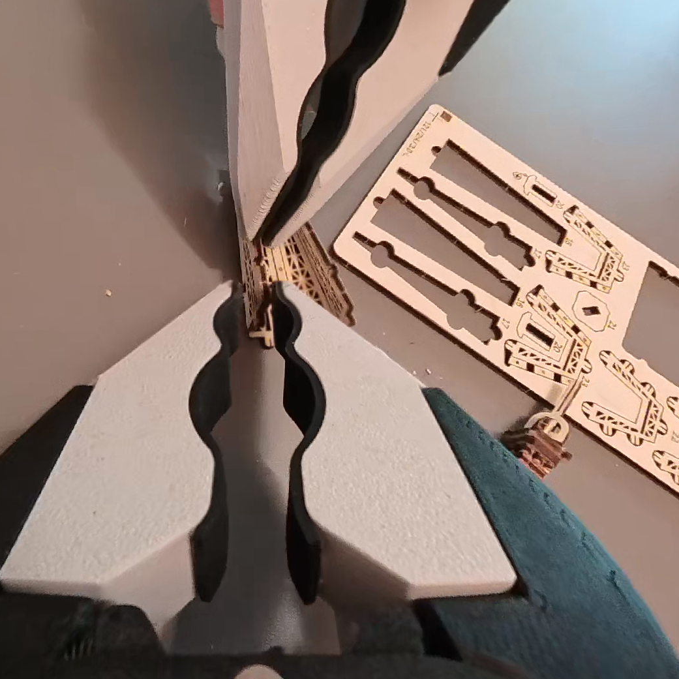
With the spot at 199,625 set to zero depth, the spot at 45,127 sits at 29 mm.
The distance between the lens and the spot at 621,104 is 271 mm.
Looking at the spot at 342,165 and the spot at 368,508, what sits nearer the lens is the spot at 368,508.
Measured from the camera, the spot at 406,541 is 71 mm away.
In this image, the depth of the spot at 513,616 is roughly 65 mm.
